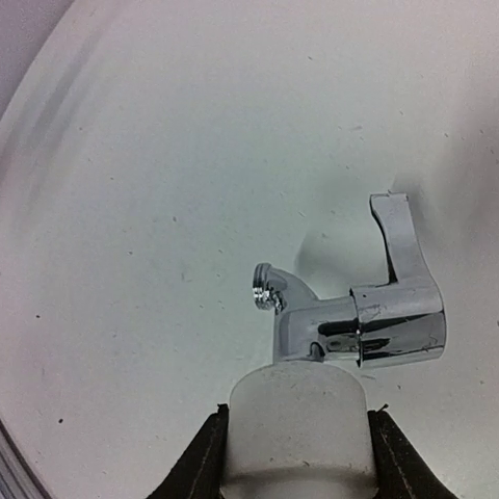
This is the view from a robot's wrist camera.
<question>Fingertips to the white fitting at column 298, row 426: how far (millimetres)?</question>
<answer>That's about 25mm.</answer>
